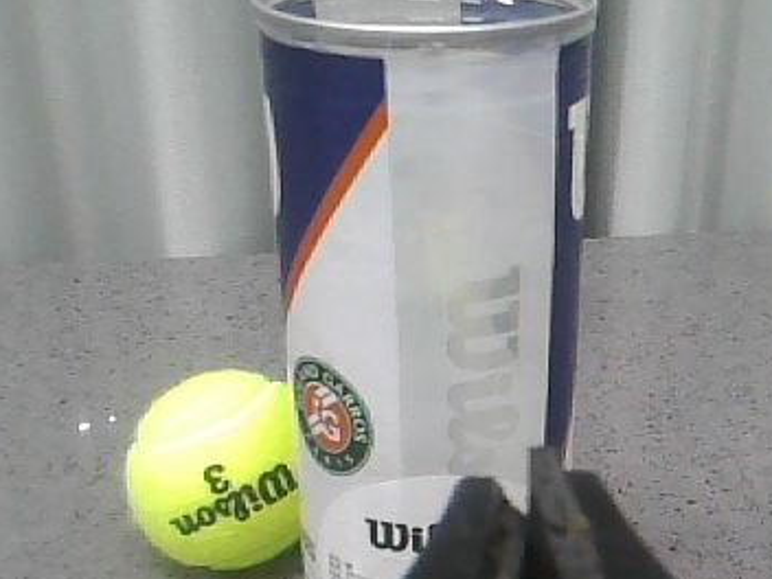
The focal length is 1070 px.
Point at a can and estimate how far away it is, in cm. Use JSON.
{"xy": [424, 86], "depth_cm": 21.1}
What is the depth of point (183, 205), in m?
0.609
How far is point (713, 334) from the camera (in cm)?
54.4
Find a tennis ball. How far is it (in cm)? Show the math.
Pixel: (209, 463)
Edge pixels: (207, 374), (216, 566)
Span in pixels = √((216 - 207)² + (566 - 374)²) = 192 px
True span ≈ 6.4 cm
Distance = focal length × true span / span in pixels = 1070 × 6.4 / 192 = 35.7 cm
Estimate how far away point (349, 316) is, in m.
0.238
